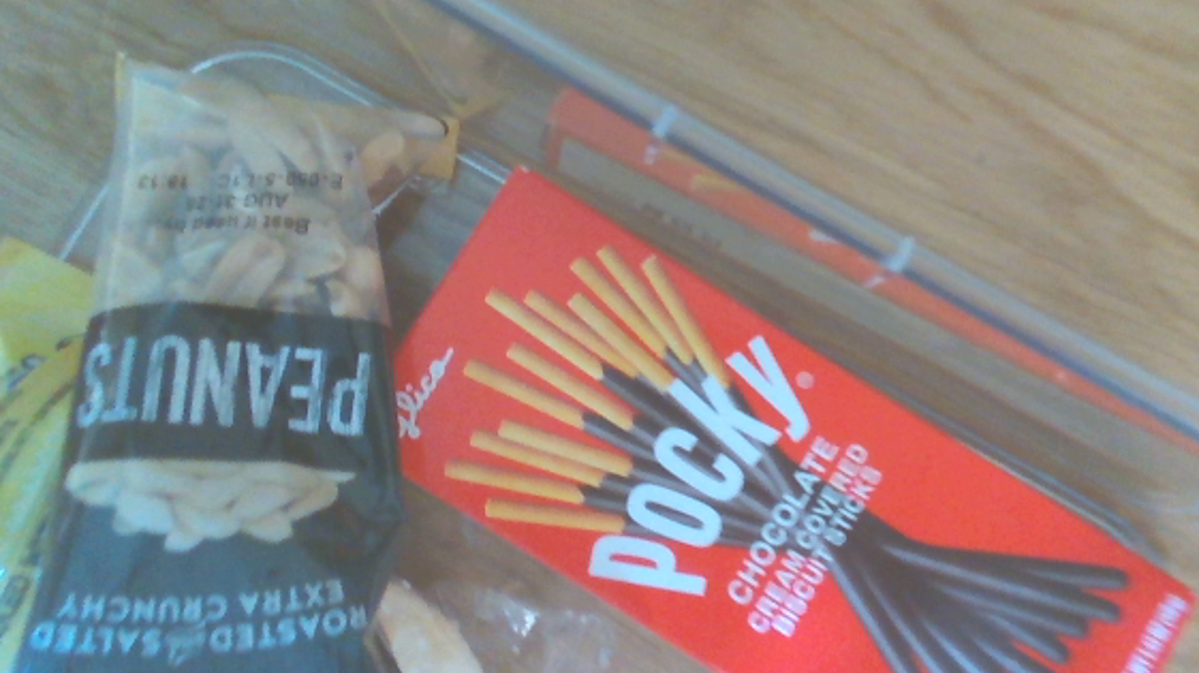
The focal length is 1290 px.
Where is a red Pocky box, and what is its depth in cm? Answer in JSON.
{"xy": [614, 415], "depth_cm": 23.6}
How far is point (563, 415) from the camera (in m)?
0.235
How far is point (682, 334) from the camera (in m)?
0.237
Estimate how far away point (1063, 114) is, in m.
0.262
